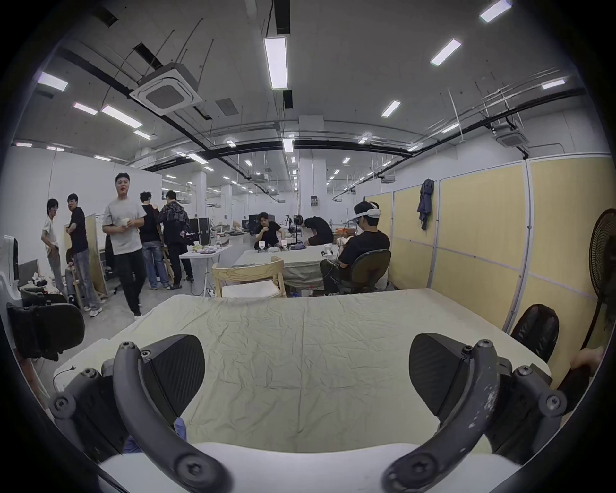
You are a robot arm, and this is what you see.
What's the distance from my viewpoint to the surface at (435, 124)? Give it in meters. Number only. 4.975
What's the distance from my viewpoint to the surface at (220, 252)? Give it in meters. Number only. 1.794
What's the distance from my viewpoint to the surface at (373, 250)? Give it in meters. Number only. 1.609
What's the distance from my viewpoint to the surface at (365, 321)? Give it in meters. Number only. 0.861
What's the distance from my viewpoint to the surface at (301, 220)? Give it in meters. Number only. 5.900
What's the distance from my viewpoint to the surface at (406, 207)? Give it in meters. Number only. 2.077
